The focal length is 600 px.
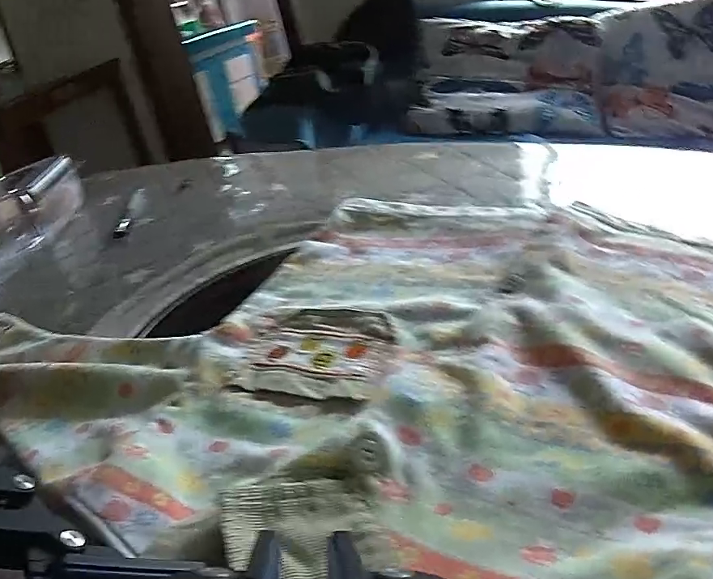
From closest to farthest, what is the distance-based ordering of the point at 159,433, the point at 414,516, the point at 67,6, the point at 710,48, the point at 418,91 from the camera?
the point at 414,516 < the point at 159,433 < the point at 710,48 < the point at 418,91 < the point at 67,6

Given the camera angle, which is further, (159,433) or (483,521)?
(159,433)

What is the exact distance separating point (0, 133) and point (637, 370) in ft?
9.353

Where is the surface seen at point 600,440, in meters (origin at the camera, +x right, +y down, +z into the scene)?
(0.101, 0.058, 0.226)

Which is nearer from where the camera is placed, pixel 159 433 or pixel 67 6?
pixel 159 433

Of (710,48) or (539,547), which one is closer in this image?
(539,547)

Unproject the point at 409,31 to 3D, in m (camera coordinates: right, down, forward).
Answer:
(0.184, -0.854, 1.857)

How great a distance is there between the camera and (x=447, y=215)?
44.7 centimetres

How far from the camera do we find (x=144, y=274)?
470 millimetres

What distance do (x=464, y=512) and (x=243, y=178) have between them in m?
0.500

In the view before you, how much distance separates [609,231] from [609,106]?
4.827 ft

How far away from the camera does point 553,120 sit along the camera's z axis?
1.624 m

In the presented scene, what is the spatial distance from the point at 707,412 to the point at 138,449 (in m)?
0.259

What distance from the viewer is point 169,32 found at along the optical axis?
264.0 cm

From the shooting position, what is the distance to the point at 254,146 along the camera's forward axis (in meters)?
1.575

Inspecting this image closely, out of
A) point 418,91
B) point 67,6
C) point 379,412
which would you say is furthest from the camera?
point 67,6

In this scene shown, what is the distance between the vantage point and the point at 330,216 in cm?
46.5

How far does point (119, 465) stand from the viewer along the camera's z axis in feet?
0.822

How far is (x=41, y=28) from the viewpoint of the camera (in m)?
2.623

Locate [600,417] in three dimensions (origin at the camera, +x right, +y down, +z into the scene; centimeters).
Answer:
(10.5, 5.1, 23.8)

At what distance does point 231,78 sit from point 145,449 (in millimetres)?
3590

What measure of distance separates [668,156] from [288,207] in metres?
0.362

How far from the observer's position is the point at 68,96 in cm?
248.2
